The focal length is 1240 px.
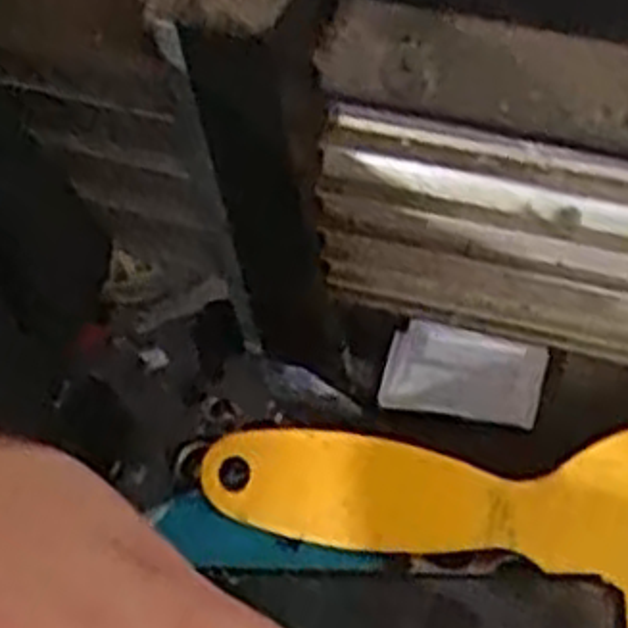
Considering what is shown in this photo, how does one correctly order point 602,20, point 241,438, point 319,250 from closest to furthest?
point 602,20 < point 319,250 < point 241,438

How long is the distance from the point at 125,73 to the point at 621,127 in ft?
0.384

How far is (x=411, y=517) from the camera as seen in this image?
330 mm

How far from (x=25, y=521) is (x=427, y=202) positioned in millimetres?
134

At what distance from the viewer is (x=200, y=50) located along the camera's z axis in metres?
0.268

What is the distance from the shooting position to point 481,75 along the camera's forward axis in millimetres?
270

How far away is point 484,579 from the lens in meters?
0.315

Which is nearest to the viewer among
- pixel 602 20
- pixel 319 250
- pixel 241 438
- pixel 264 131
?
pixel 602 20

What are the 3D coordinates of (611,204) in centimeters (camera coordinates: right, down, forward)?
(6.6, -2.4, 27.4)

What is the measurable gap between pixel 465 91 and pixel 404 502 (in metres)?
0.115

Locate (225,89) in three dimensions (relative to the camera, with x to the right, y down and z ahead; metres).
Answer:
(-0.019, -0.048, 0.274)

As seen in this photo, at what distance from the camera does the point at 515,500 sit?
319 mm

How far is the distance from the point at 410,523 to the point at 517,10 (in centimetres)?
13.8

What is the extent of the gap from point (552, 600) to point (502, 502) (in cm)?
2.9

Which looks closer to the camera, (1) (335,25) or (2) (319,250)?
(1) (335,25)

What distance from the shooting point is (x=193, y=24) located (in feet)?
0.874

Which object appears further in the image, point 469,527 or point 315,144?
point 469,527

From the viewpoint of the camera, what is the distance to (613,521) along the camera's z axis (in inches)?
12.10

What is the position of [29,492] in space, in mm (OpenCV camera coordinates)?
(-46, 29, 201)

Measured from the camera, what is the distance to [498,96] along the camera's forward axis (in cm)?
27.1

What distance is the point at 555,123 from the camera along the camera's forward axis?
0.880 feet

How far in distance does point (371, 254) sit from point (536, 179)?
48 millimetres
